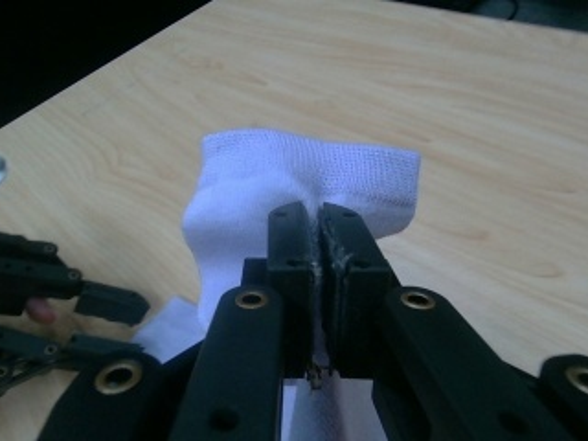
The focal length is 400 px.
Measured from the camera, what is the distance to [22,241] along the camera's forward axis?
21.8 centimetres

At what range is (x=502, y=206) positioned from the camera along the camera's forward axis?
26.3 centimetres

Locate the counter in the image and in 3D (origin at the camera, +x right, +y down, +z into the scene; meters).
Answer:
(526, 138), at (0.168, -0.059, 0.298)

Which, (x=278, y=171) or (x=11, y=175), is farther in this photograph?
(x=11, y=175)

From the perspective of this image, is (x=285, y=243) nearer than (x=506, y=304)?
Yes

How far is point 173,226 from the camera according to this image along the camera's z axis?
298mm

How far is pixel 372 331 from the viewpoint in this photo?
0.258ft

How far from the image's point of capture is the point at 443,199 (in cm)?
27.4

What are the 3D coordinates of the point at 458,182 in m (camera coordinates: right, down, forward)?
(0.113, -0.026, 0.281)

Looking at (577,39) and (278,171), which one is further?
(577,39)

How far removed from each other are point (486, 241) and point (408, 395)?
20.6cm

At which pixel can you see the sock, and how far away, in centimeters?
(296,173), 11.2 centimeters

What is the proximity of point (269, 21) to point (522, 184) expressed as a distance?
0.362 metres

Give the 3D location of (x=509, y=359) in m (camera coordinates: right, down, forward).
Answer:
(0.108, 0.070, 0.206)

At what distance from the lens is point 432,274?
0.790 ft

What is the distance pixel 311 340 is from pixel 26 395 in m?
0.236

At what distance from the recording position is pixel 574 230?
0.805 feet

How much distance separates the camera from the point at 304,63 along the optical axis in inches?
16.31

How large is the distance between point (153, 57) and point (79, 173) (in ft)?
0.665
